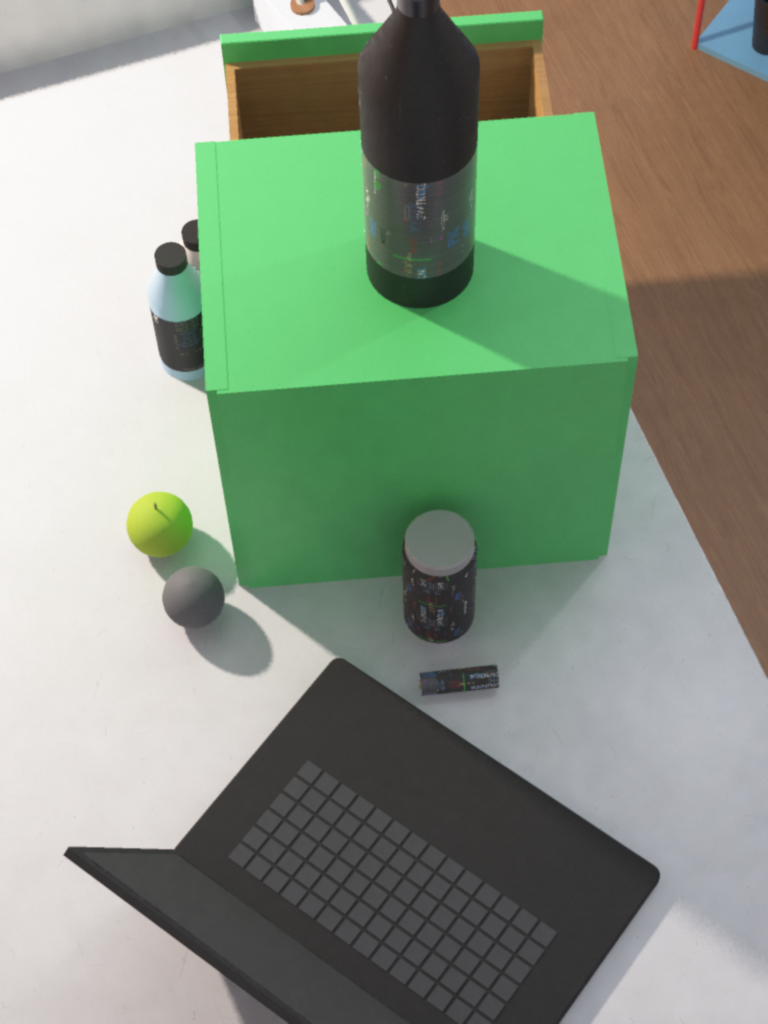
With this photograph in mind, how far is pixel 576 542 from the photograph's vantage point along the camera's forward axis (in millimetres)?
1828

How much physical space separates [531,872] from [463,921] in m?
0.073

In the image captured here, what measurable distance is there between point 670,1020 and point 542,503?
1.484ft

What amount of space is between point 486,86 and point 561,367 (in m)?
0.393

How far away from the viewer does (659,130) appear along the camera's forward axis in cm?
299.7

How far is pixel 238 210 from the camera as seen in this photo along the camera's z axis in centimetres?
166.8

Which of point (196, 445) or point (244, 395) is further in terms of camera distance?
point (196, 445)

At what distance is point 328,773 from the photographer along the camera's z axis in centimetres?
174.2

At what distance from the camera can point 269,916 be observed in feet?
5.503

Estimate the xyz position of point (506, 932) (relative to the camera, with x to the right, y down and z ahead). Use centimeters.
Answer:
(10.2, 35.0, 166.5)

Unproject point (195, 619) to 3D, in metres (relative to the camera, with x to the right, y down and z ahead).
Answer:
(-0.169, 0.096, 1.794)

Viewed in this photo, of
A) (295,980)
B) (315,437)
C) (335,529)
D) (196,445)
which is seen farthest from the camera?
(196,445)

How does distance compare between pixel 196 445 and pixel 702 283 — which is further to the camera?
pixel 702 283

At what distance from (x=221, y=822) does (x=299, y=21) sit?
0.892m

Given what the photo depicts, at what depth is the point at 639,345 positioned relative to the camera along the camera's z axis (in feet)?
9.179

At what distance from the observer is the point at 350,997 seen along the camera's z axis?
1.585 metres

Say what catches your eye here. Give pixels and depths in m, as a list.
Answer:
- battery (458, 680): 1.777 m
- jar (439, 576): 1.711 m

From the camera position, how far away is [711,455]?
2.703 meters
